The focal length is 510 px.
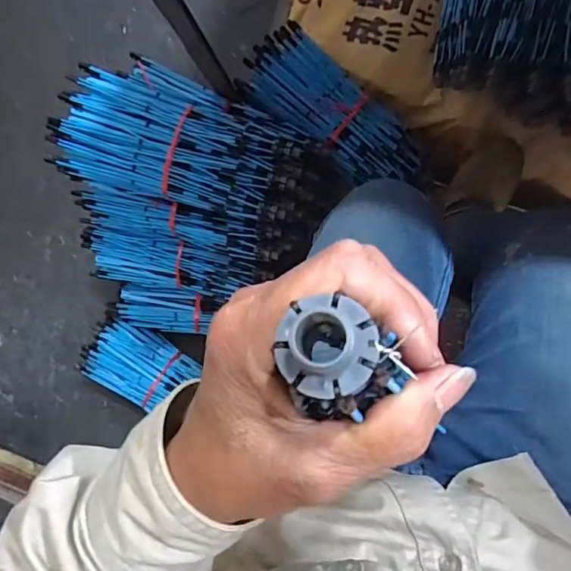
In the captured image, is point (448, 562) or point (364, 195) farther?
point (364, 195)

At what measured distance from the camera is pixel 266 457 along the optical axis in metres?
0.16

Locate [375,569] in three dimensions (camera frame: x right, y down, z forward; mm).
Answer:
(40, 126, 227)

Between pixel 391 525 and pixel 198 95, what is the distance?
61.5 cm

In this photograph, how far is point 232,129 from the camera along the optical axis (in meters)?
0.66

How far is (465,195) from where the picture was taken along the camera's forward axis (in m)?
0.78

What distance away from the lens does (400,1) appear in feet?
2.50

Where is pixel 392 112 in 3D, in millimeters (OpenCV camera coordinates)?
(168, -272, 804)

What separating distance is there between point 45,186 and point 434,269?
0.87 metres

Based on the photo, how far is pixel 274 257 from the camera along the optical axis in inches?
29.32

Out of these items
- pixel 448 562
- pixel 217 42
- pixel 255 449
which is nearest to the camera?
pixel 255 449

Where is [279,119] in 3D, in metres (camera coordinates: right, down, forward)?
(-0.008, -0.237, 0.730)

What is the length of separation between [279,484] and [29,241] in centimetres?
104.4

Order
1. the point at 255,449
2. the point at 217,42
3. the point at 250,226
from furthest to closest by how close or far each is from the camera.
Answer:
the point at 217,42, the point at 250,226, the point at 255,449

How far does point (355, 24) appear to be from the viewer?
30.86 inches

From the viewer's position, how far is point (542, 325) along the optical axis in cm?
41.8

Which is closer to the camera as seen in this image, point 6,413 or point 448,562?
point 448,562

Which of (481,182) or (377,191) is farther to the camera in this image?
(481,182)

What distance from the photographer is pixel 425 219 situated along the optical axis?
1.419 feet

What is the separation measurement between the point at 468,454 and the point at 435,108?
1.797 feet

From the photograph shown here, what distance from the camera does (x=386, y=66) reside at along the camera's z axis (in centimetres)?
77.5

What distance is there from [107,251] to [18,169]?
1.259 feet
